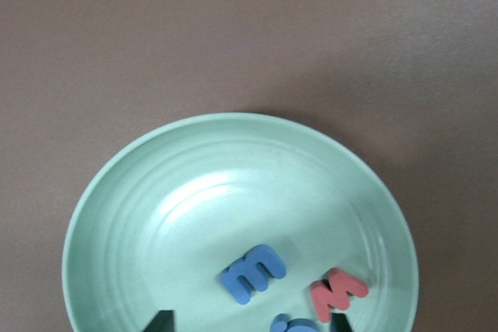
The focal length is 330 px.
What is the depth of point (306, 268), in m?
0.205
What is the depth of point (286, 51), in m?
0.184
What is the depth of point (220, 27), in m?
0.182
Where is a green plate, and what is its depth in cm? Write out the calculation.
Location: (211, 186)
Edge pixels: (63, 262), (416, 262)
Size in pixels = 416 - 63 = 353 px
Real size ≈ 19.4 cm
Distance = focal length · real size / size in pixels = 330 · 19.4 / 353 = 18.1 cm
